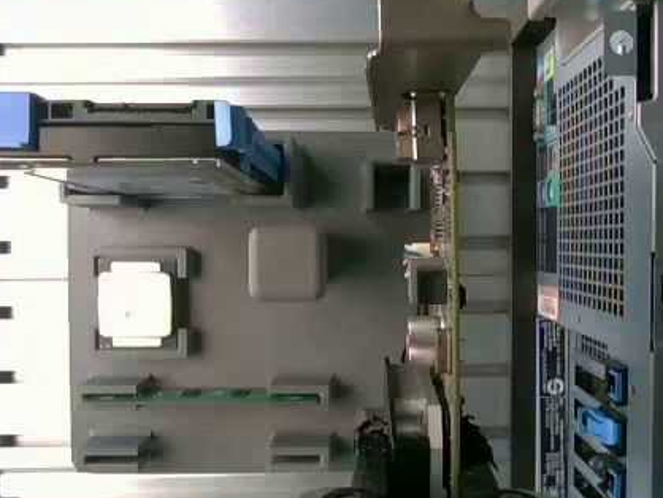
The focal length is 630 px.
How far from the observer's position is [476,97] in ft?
1.246

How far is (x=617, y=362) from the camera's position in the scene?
24.2 cm

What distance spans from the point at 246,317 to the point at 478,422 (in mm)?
157

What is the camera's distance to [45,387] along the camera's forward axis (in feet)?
1.315

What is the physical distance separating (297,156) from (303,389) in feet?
0.438

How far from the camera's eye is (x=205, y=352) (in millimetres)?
385

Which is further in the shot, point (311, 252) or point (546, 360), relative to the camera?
point (546, 360)

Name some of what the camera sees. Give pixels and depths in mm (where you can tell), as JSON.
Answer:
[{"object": "gpu", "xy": [443, 275]}, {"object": "holder", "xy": [289, 354], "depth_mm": 383}]

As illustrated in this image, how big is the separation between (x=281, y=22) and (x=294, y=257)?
20.4cm

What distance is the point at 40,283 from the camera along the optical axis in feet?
1.314

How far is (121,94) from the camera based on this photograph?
15.60 inches

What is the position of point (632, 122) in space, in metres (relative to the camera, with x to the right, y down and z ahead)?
(0.115, -0.048, 0.229)

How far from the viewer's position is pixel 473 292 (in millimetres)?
380

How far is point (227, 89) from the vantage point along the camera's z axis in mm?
391

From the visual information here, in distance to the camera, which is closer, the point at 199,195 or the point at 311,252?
the point at 311,252

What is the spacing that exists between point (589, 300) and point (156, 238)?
0.250 metres

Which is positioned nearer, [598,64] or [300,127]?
[598,64]

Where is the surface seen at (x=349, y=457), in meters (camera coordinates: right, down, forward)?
(0.011, 0.126, 0.375)
